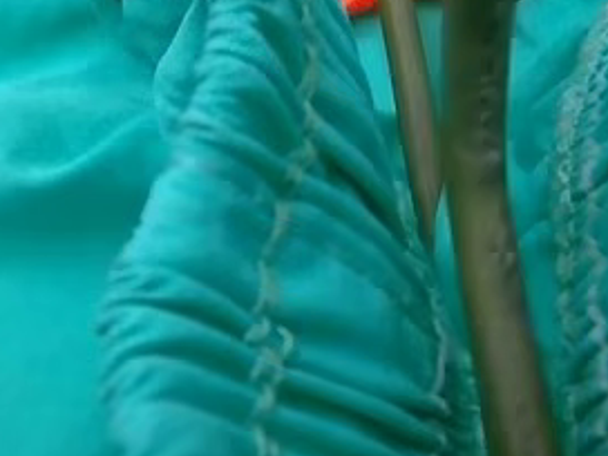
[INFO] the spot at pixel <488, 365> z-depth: 8.0 cm.
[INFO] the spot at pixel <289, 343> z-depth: 8.0 cm.
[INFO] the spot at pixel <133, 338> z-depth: 7.8 cm.
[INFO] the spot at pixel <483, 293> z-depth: 7.9 cm.
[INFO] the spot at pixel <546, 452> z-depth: 8.0 cm.
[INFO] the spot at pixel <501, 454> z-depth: 8.1 cm.
